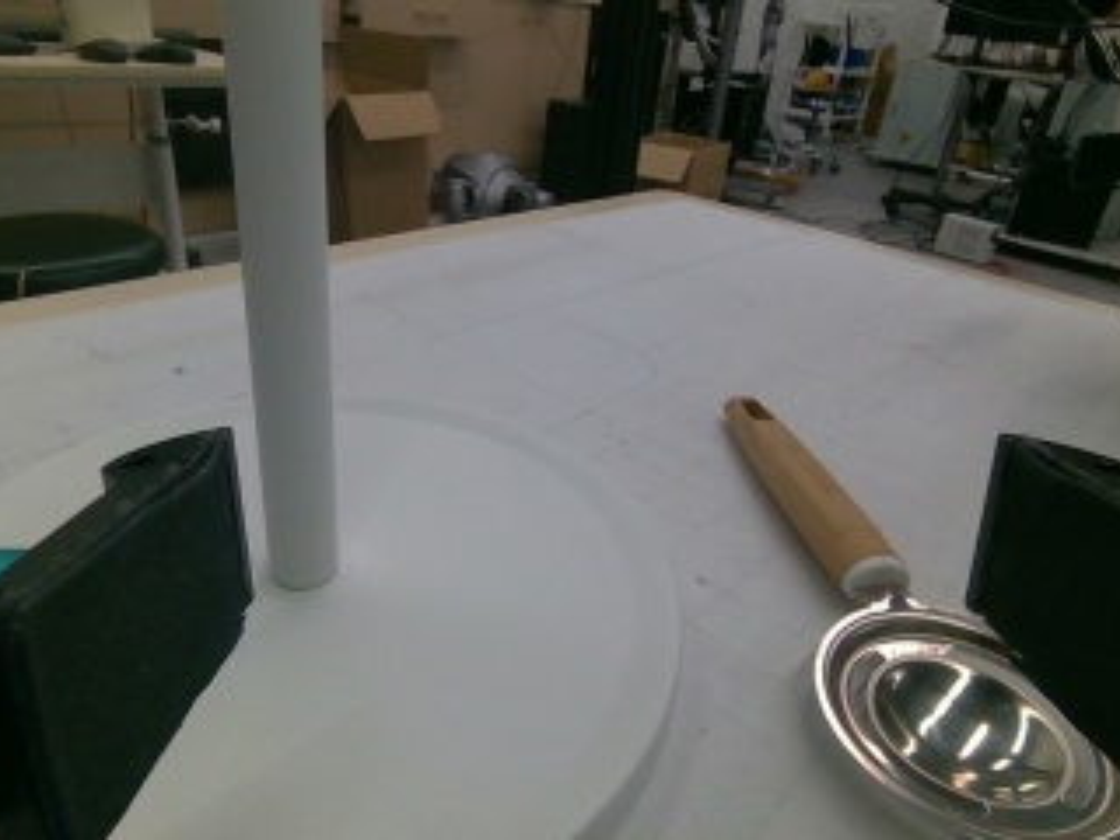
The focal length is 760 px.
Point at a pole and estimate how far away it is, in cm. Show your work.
Location: (281, 278)
Endpoints: (247, 296), (327, 292)
Apparent size = √((327 - 247)² + (296 - 292)²) = 80 px
Actual size ≈ 1.7 cm
Distance from the camera = focal length × actual size / apparent size = 760 × 1.7 / 80 = 16.1 cm
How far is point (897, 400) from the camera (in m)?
0.37
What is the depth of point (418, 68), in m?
2.42
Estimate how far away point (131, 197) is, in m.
1.82
